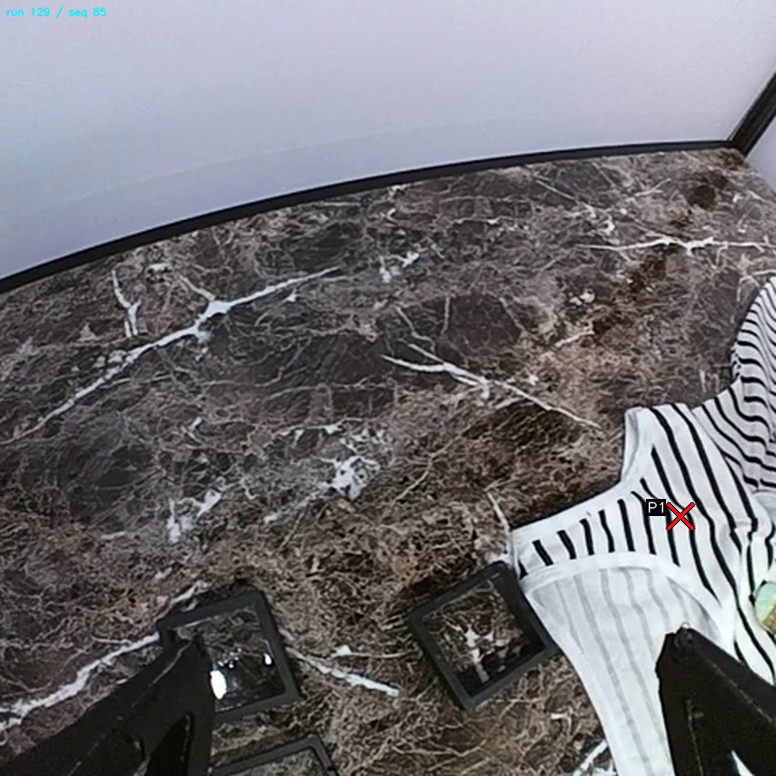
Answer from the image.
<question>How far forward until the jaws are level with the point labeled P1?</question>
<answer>24.3 cm.</answer>
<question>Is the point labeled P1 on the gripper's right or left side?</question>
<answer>Right.</answer>
